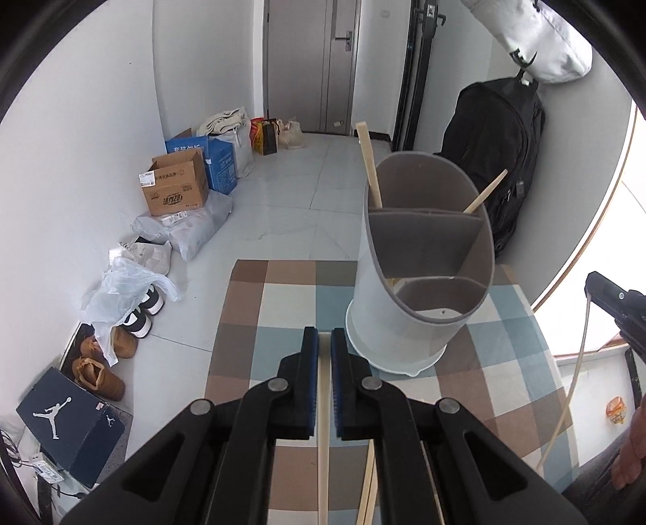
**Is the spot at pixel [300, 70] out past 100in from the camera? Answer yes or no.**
No

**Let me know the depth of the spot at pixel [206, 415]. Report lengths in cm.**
6.3cm

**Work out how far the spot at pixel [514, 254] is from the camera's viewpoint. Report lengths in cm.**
41.7cm

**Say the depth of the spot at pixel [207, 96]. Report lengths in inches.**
45.7in

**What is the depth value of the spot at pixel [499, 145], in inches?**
11.7in

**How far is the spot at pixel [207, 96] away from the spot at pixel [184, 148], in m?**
0.591m

